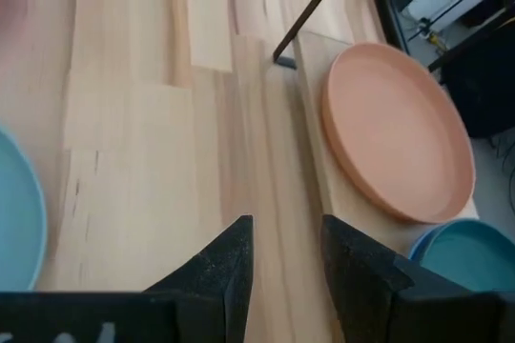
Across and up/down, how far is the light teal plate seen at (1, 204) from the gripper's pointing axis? Left 16.4 centimetres, then down 2.5 centimetres
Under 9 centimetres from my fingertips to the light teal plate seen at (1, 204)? No
